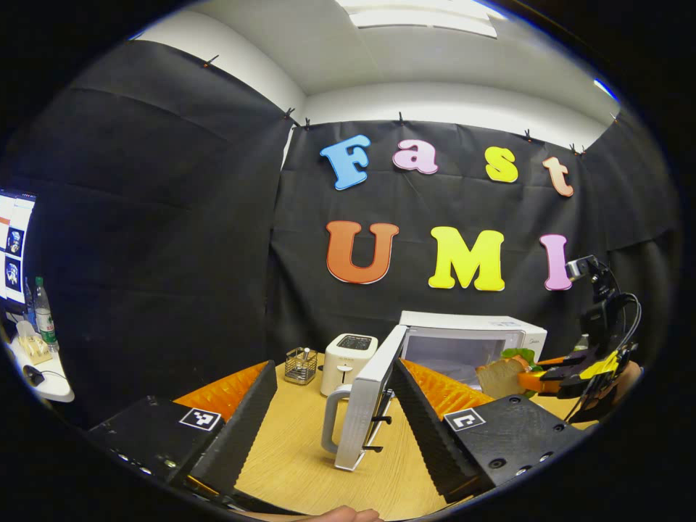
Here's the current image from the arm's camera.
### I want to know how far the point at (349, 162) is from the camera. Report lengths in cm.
Close to 102.1 cm.

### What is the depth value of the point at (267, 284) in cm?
Approximately 95.7 cm.

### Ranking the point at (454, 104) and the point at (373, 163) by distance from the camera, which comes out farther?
The point at (454, 104) is further away.

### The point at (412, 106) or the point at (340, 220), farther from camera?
Farther: the point at (412, 106)

